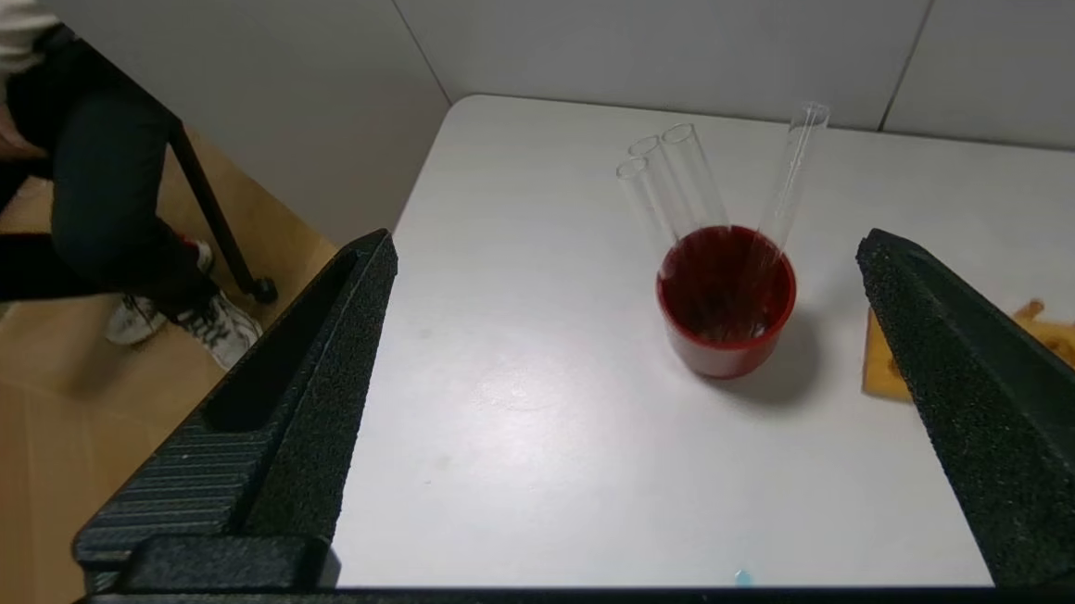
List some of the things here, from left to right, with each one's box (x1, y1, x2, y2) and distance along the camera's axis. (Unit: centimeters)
1. black and white sneaker: [105, 240, 214, 346]; 150.7 cm
2. black and white sneaker: [173, 292, 262, 371]; 135.4 cm
3. red cup: [656, 226, 796, 379]; 40.6 cm
4. clear glass test tube: [758, 102, 830, 251]; 50.1 cm

